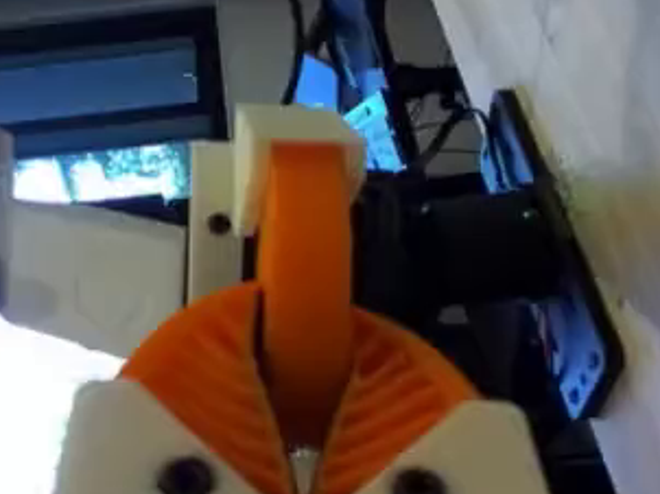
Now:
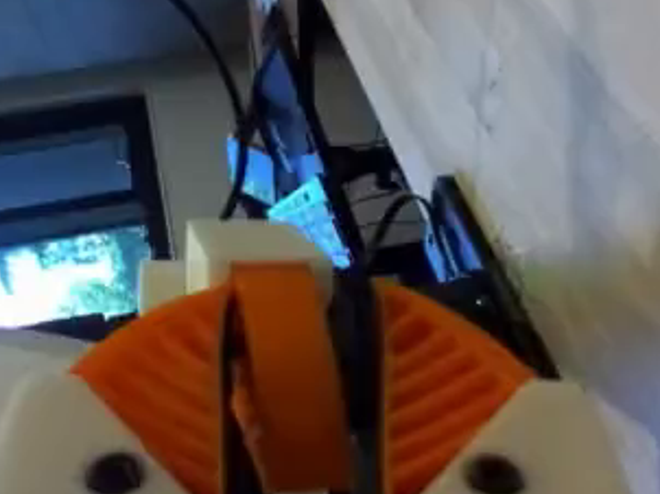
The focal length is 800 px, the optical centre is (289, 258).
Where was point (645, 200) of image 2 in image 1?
out of view
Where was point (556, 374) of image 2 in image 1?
[594, 287]
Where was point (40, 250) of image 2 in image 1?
[106, 160]
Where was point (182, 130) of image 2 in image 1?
[252, 43]
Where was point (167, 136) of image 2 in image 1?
[237, 49]
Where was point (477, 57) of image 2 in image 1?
out of view
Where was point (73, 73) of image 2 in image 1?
out of view
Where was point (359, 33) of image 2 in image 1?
out of view
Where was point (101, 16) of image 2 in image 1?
out of view
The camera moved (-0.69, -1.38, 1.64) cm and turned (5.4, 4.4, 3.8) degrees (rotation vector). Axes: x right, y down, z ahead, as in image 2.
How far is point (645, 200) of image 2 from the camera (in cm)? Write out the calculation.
Same point in image 1: out of view, so can't triangulate
Depth by eye ≈ 30.2 cm
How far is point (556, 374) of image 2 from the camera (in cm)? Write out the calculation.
Same point in image 1: (594, 287)
Lens distortion: small
With the camera's turn undone = (594, 287) rotated by (-5.4, -4.4, -3.8) degrees = (531, 343)
Shift in y = 343 - 374 = -31 px
Pixels from centre = 343 - 258 = 85 px
Depth = (focal length × move down - pixels from centre × move ahead) / shift = (800 × (-1.38) - 85 × 1.64) / (-31) = (-1104 - 139.4) / (-31) = -1243.4 / (-31) = 40.1 cm
